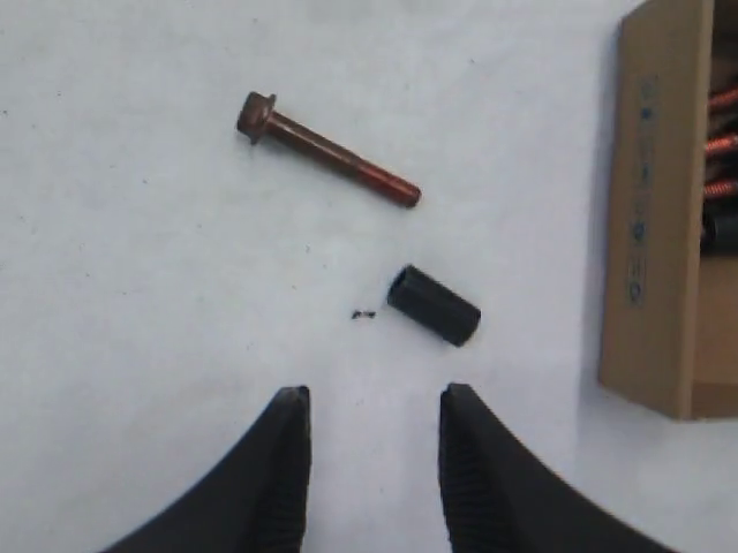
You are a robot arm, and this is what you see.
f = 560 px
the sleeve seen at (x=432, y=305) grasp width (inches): 0.7
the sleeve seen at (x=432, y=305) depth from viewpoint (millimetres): 217
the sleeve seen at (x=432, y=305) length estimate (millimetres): 37
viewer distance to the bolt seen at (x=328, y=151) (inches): 8.4
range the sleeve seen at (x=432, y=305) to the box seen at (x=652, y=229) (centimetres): 8.4
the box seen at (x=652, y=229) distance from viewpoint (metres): 0.207
